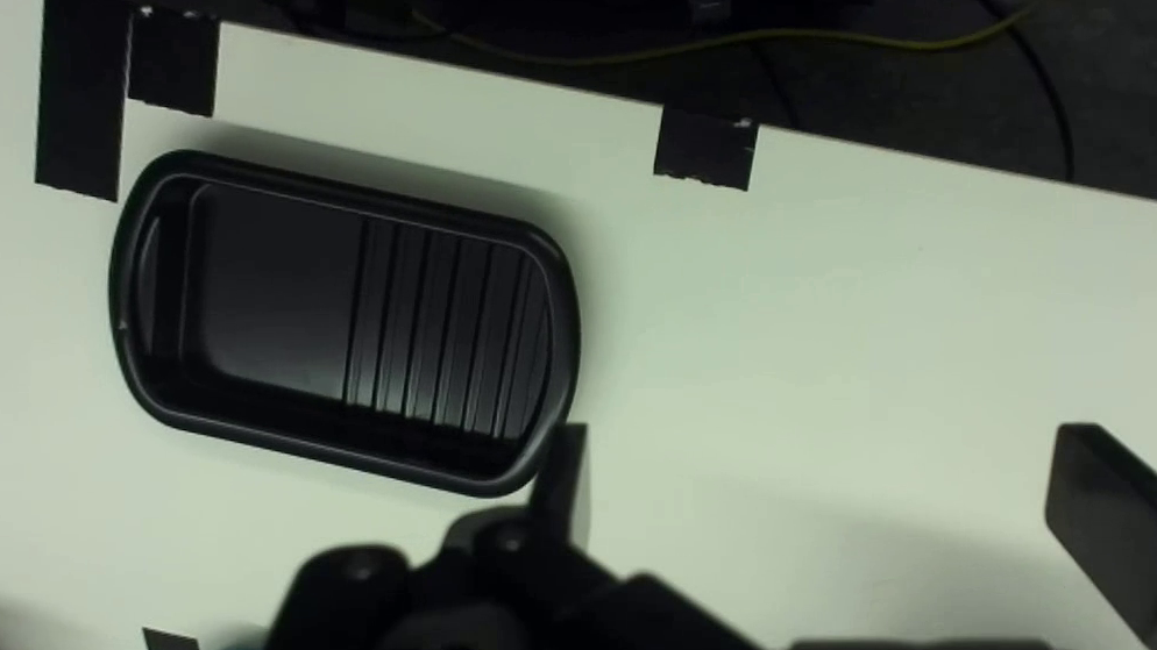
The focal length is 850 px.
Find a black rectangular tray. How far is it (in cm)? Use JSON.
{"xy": [343, 314], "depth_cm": 47.7}
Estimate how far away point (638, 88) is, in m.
1.16
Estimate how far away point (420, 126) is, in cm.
45.5
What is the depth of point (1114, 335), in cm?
43.7
